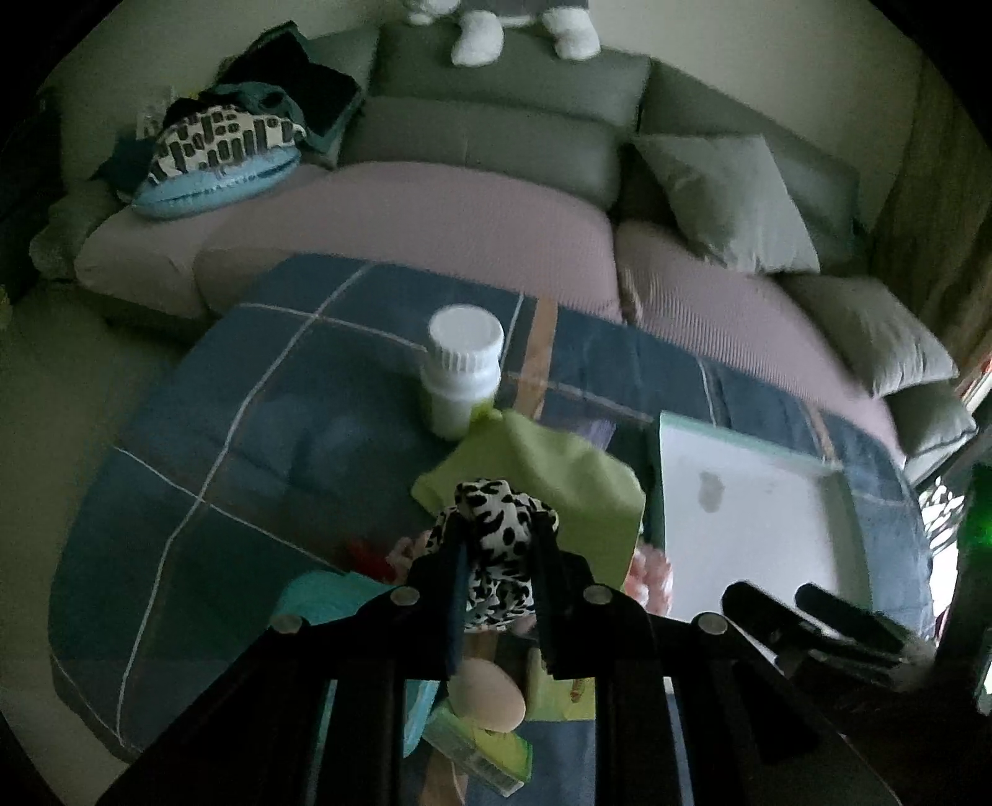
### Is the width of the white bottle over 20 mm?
yes

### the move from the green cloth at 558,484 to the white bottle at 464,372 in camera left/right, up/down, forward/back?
left by 56 mm, up by 67 mm, forward by 27 mm

